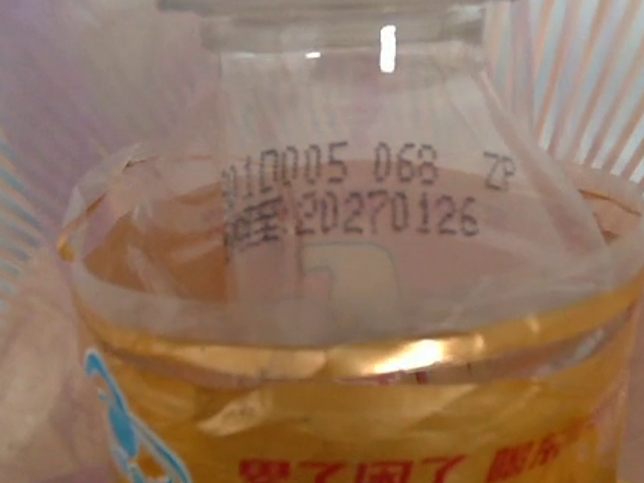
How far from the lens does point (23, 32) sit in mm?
128

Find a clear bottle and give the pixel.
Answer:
(366, 373)

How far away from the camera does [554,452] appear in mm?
56

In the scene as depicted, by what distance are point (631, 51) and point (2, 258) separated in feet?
0.535

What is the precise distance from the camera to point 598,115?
147mm

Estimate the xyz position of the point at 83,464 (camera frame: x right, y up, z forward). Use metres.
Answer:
(-0.087, -0.081, 0.213)

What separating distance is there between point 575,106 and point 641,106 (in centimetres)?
1.5

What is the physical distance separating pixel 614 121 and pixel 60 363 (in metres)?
0.181

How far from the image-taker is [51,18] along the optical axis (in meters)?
0.127

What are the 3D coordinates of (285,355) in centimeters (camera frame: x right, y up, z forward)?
(-0.3, -1.0, 5.1)

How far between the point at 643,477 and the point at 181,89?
0.204m

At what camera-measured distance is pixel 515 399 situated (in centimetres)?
5.4

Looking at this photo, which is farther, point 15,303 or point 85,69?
point 15,303

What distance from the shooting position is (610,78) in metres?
0.136

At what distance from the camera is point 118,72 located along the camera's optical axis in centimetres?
14.1

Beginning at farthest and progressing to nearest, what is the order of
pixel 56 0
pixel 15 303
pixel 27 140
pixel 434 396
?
pixel 15 303, pixel 27 140, pixel 56 0, pixel 434 396

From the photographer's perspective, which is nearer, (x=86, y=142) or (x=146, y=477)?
(x=146, y=477)

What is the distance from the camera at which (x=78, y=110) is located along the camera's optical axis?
147 millimetres
